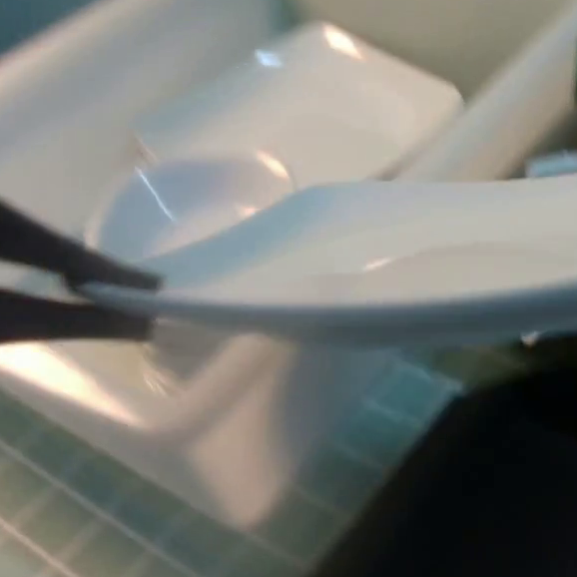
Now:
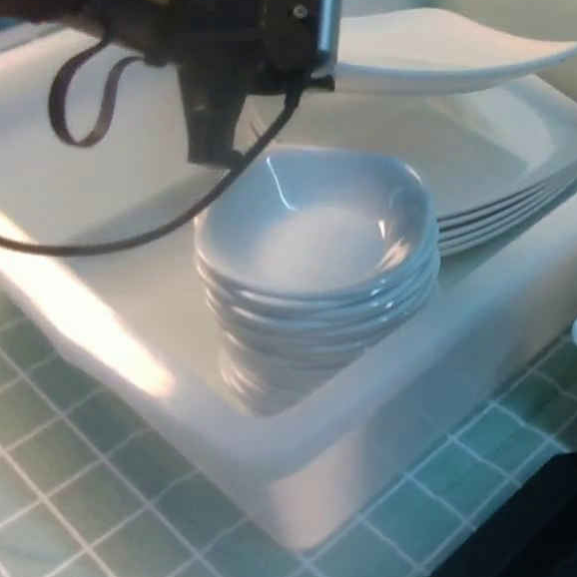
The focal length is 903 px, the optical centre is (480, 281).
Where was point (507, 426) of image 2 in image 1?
[413, 382]
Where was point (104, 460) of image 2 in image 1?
[59, 485]
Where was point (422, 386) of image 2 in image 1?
[315, 356]
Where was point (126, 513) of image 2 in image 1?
[82, 525]
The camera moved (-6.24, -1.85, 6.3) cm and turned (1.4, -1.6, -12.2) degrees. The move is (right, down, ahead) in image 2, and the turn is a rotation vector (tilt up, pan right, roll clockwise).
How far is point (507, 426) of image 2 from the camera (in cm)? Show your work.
In image 1: (413, 382)
Lens distortion: small
With the camera's turn undone = (413, 382) rotated by (-1.4, 1.6, 12.2) degrees = (416, 390)
Disparity in x = 416 - 507 = -91 px
Pixels from centre = 416 - 480 = -64 px
Depth = (focal length * move right - pixels from centre * move ahead) / disparity = (903 * (-6.24) - (-64) * 6.3) / (-91) = (-5634.72 - (-403.2)) / (-91) = -5231.52 / (-91) = 57.5 cm
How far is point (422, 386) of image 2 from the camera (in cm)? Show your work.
In image 1: (315, 356)
Lens distortion: small
With the camera's turn undone = (315, 356) rotated by (-1.4, 1.6, 12.2) degrees = (326, 344)
Disparity in x = 326 - 422 = -96 px
Pixels from centre = 326 - 480 = -154 px
Depth = (focal length * move right - pixels from centre * move ahead) / disparity = (903 * (-6.24) - (-154) * 6.3) / (-96) = (-5634.72 - (-970.2)) / (-96) = -4664.52 / (-96) = 48.6 cm
